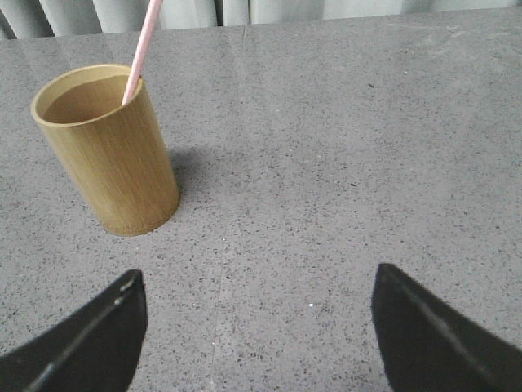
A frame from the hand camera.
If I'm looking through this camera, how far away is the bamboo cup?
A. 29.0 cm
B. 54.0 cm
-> A.
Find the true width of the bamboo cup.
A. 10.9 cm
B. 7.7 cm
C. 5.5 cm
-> B.
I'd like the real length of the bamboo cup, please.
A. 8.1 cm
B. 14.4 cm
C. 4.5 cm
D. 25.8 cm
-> B.
